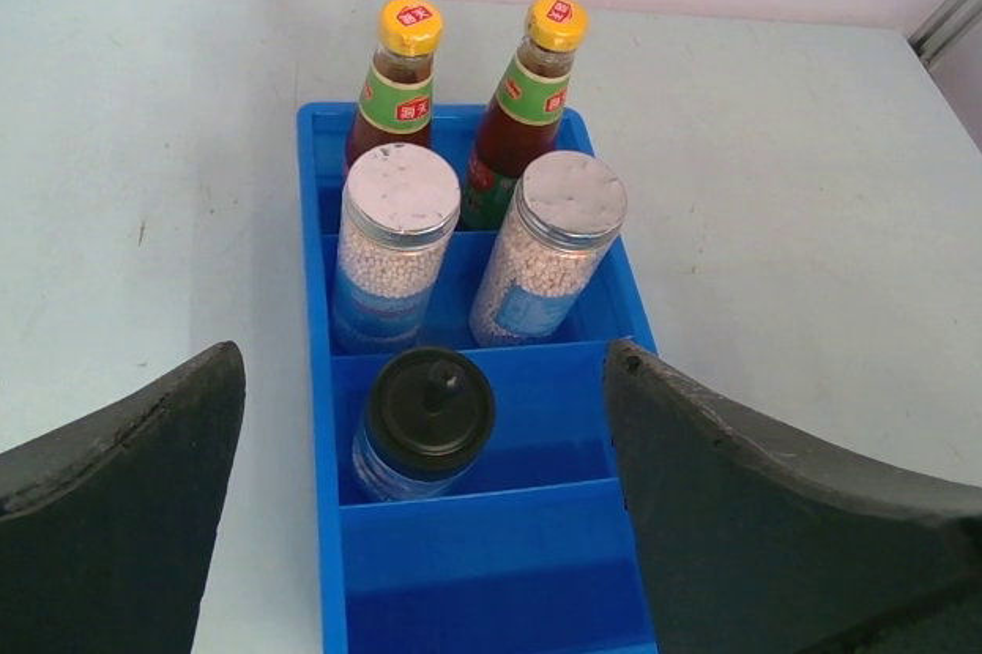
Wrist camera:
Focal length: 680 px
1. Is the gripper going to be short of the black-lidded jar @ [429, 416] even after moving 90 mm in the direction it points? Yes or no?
No
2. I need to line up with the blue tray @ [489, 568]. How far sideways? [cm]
Right: 3.6 cm
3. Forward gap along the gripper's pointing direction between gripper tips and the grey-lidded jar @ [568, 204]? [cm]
Around 16.9 cm
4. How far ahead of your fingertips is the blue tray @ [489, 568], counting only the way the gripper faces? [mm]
Around 39 mm
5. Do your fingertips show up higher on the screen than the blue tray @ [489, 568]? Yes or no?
Yes
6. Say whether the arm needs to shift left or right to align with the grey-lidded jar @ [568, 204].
Right
